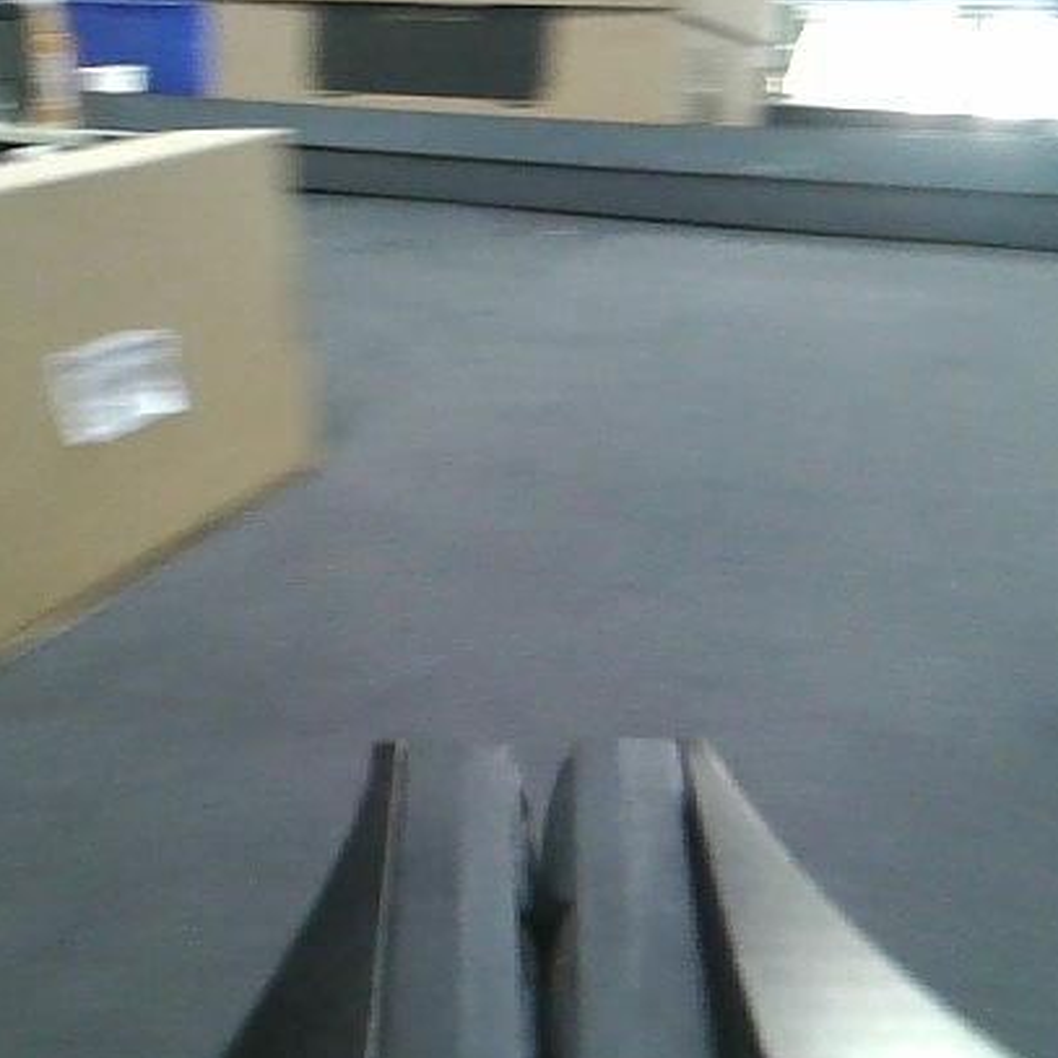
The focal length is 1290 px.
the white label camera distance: 52.1 centimeters
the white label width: 4.3 centimeters
